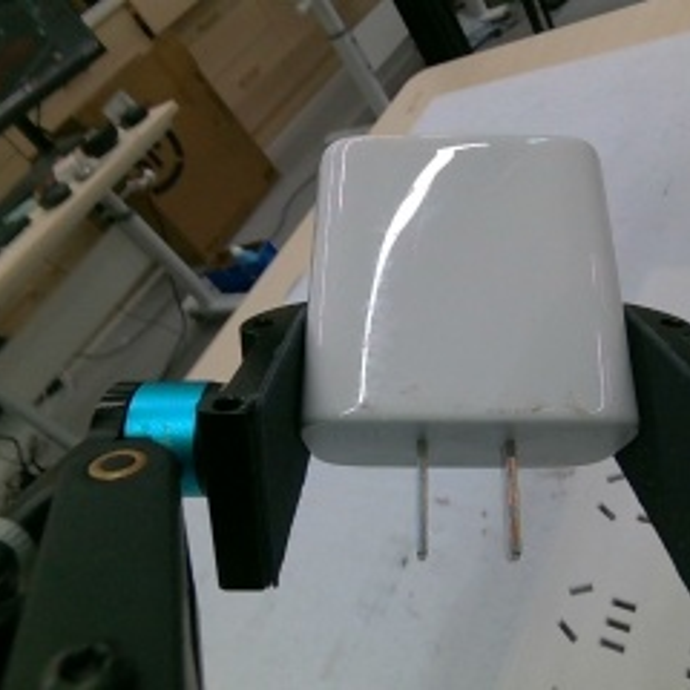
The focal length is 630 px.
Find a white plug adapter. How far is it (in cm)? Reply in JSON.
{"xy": [467, 360], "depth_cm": 8.9}
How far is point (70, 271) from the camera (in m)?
2.301
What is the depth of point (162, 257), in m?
1.891
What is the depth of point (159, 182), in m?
2.324
